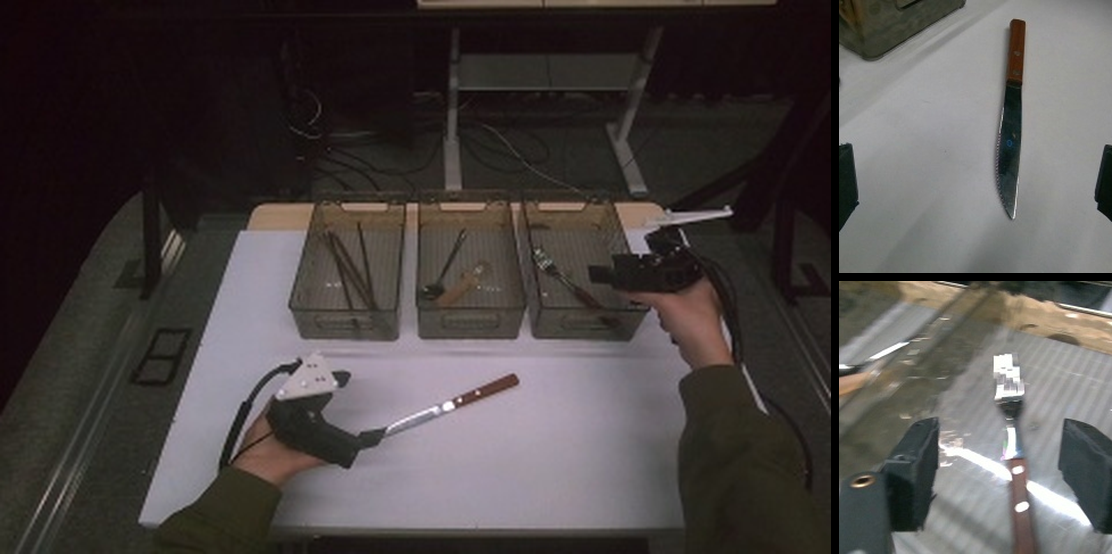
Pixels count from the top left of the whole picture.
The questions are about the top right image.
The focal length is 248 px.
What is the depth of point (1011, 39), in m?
0.231
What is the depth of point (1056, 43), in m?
0.252
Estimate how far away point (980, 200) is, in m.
0.142
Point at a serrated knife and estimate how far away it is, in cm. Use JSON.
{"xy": [1011, 122], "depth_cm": 17.5}
